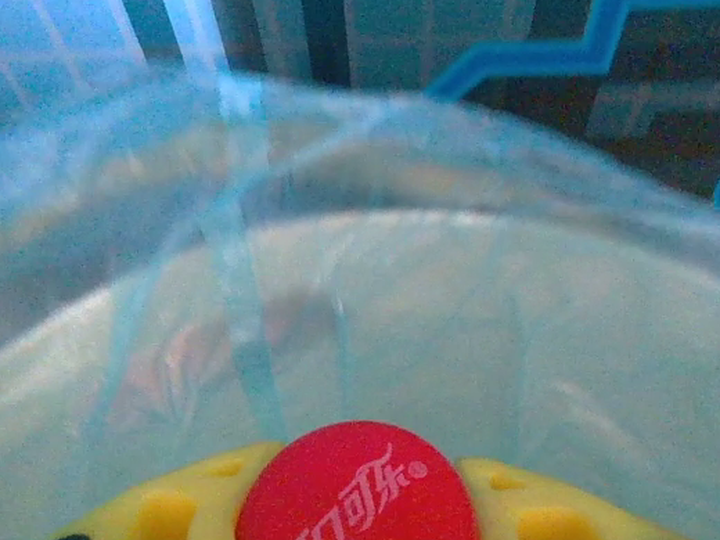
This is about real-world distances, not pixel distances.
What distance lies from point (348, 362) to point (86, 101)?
0.233 metres

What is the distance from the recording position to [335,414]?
0.183 m

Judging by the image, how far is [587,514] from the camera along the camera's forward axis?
0.067m

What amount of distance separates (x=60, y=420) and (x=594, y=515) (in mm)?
136

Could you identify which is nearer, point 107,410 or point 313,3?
point 107,410

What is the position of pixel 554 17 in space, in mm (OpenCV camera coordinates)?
(91, -118, 254)

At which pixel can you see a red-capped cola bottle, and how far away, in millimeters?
(357, 525), 63 millimeters

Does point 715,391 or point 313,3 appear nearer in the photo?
point 715,391

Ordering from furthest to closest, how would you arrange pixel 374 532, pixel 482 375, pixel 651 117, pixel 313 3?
pixel 651 117, pixel 313 3, pixel 482 375, pixel 374 532

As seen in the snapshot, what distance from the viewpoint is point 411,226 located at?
0.148 metres

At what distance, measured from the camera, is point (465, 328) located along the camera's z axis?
171mm

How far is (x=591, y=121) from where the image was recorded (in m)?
0.296

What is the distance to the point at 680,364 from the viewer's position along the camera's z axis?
0.140m

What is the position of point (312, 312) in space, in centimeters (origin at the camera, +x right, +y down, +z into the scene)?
(-1.5, 1.3, 16.5)

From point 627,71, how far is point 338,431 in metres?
0.270

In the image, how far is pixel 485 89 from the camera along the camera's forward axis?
0.937ft

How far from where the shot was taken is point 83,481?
0.153 m

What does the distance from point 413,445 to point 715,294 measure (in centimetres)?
9.4
